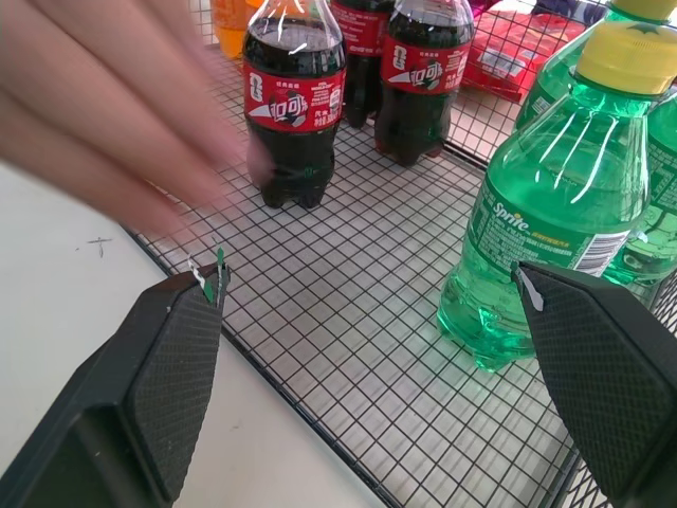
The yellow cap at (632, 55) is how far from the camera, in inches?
5.1 inches
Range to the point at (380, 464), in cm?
18.8 centimetres
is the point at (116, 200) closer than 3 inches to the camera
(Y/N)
N
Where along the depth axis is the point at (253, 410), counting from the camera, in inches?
7.9 inches
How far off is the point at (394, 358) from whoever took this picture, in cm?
22.8 centimetres
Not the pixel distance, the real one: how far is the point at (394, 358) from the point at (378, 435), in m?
0.044 metres
